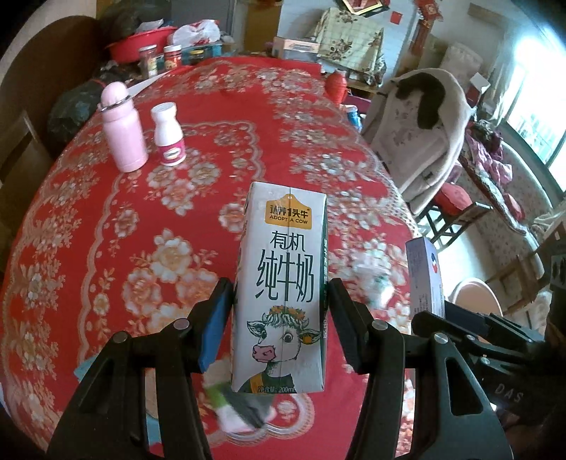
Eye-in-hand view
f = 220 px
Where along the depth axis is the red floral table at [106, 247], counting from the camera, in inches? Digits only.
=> 9.2
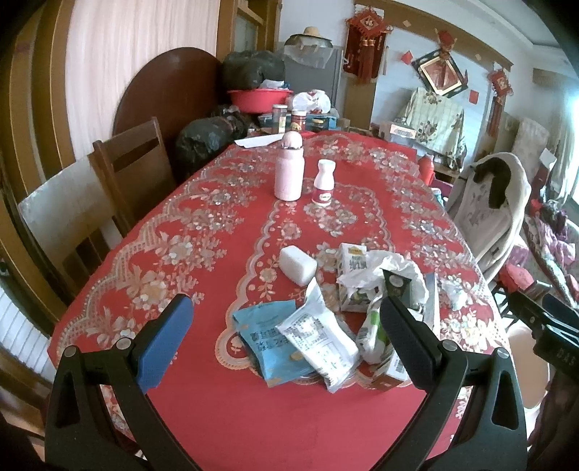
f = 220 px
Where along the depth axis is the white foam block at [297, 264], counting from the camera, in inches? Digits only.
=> 12.9
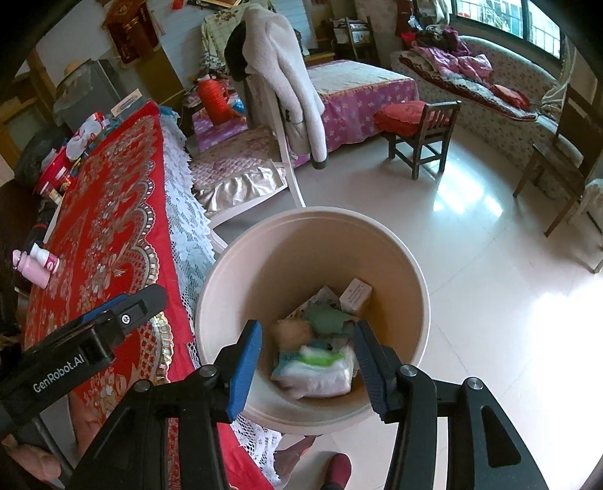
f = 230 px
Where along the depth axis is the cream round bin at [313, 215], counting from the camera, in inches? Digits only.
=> 11.6
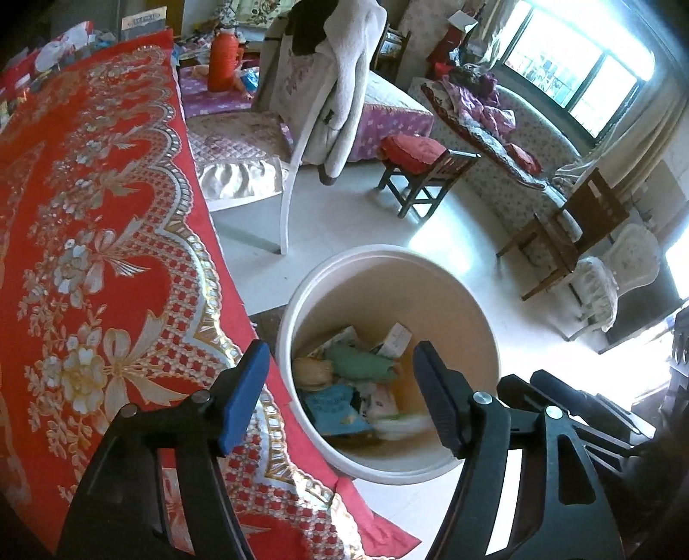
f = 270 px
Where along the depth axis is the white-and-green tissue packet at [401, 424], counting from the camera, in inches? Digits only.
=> 13.4
